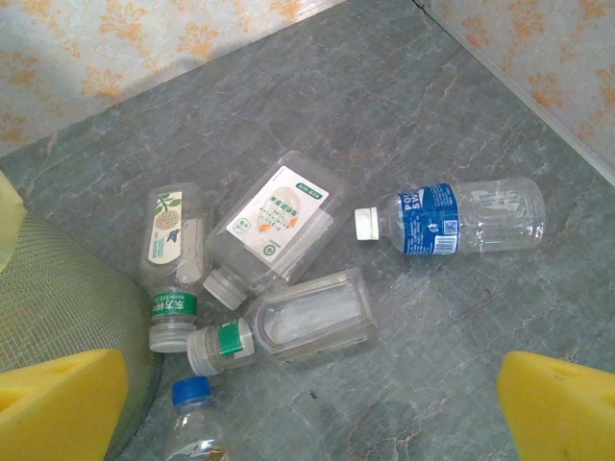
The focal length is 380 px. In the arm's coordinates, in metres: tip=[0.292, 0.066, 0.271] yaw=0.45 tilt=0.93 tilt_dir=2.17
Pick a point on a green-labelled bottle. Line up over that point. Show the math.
Green-labelled bottle: pixel (173, 265)
Spot straight below the gripper: (368, 402)
Offset right in the image ≈ -0.169 m
Offset up in the image ≈ 0.114 m
Image right, in the arm's axes = (cos(yaw), sin(yaw)) = (cos(0.45), sin(0.45)) = (0.900, 0.435)
Image up, in the arm's axes = (-sin(yaw), cos(yaw)) = (-0.435, 0.900)
Move = offset right · image right + offset up · image up = -0.169 · (0.900, 0.435) + 0.114 · (-0.435, 0.900) = (-0.202, 0.029) m
Goal = tip + move = (0.292, 0.066) + (-0.202, 0.029) = (0.090, 0.095) m
Length of the move = √((-0.202)² + 0.029²) = 0.204 m
Lined up already (within 0.02 m)? 0.204 ≥ 0.02, so no
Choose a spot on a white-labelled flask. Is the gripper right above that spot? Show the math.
White-labelled flask: pixel (274, 221)
Spot straight below the gripper: (368, 402)
Offset right in the image ≈ -0.076 m
Offset up in the image ≈ 0.155 m
Image right, in the arm's axes = (cos(yaw), sin(yaw)) = (cos(0.45), sin(0.45)) = (0.900, 0.435)
Image up, in the arm's axes = (-sin(yaw), cos(yaw)) = (-0.435, 0.900)
Move = offset right · image right + offset up · image up = -0.076 · (0.900, 0.435) + 0.155 · (-0.435, 0.900) = (-0.136, 0.106) m
Goal = tip + move = (0.292, 0.066) + (-0.136, 0.106) = (0.156, 0.172) m
Length of the move = √((-0.136)² + 0.106²) = 0.172 m
Lined up (within 0.02 m)? 0.172 ≥ 0.02, so no
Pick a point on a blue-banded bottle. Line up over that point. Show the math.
Blue-banded bottle: pixel (452, 215)
Spot straight below the gripper: (368, 402)
Offset right in the image ≈ 0.083 m
Offset up in the image ≈ 0.144 m
Image right, in the arm's axes = (cos(yaw), sin(yaw)) = (cos(0.45), sin(0.45)) = (0.900, 0.435)
Image up, in the arm's axes = (-sin(yaw), cos(yaw)) = (-0.435, 0.900)
Move = offset right · image right + offset up · image up = 0.083 · (0.900, 0.435) + 0.144 · (-0.435, 0.900) = (0.012, 0.166) m
Goal = tip + move = (0.292, 0.066) + (0.012, 0.166) = (0.304, 0.232) m
Length of the move = √(0.012² + 0.166²) = 0.166 m
Lined up already (within 0.02 m)? 0.166 ≥ 0.02, so no
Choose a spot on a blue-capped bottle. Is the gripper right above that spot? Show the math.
Blue-capped bottle: pixel (191, 423)
Spot straight below the gripper: (368, 402)
Offset right in the image ≈ -0.141 m
Offset up in the image ≈ -0.016 m
Image right, in the arm's axes = (cos(yaw), sin(yaw)) = (cos(0.45), sin(0.45)) = (0.900, 0.435)
Image up, in the arm's axes = (-sin(yaw), cos(yaw)) = (-0.435, 0.900)
Move = offset right · image right + offset up · image up = -0.141 · (0.900, 0.435) + (-0.016) · (-0.435, 0.900) = (-0.120, -0.076) m
Goal = tip + move = (0.292, 0.066) + (-0.120, -0.076) = (0.172, -0.010) m
Length of the move = √((-0.120)² + (-0.076)²) = 0.142 m
Lined up (within 0.02 m)? 0.142 ≥ 0.02, so no
